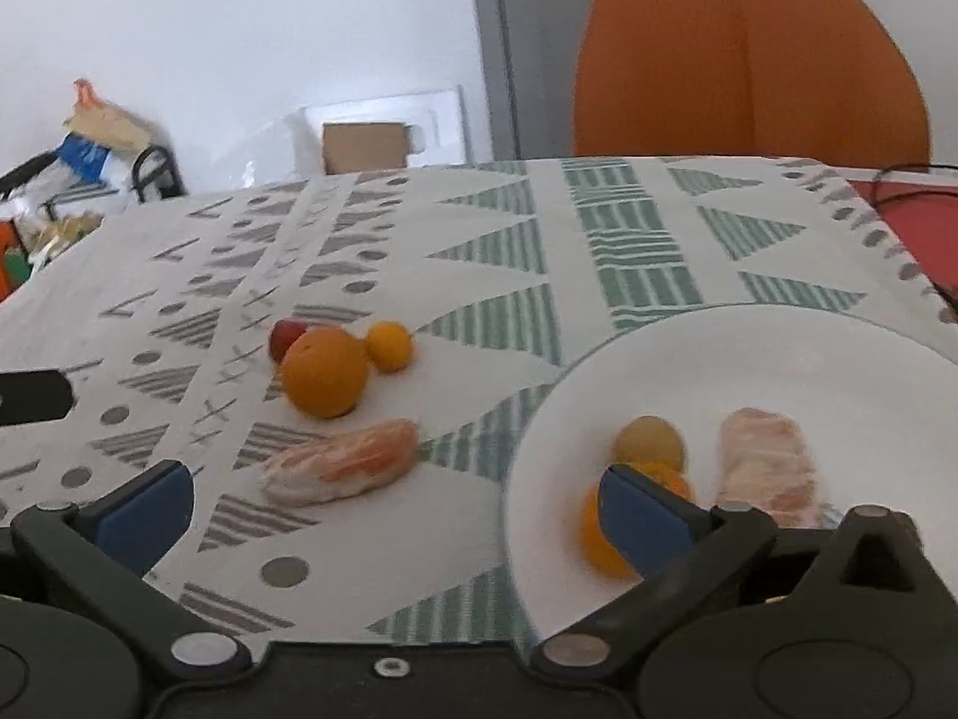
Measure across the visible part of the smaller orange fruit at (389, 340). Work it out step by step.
Actual size ≈ 2.5 cm
Endpoints: (389, 321), (389, 373)
Size in the image = 373 - 321 = 52 px
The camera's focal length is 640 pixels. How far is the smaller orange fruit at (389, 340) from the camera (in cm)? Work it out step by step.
Depth = focal length × actual size / size in the image = 640 × 2.5 / 52 = 30.8 cm
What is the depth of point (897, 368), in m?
0.20
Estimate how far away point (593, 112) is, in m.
0.66
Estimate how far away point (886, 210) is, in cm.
37.9
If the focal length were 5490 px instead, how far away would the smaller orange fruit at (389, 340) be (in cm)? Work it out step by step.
Depth = focal length × actual size / size in the image = 5490 × 2.5 / 52 = 263.9 cm
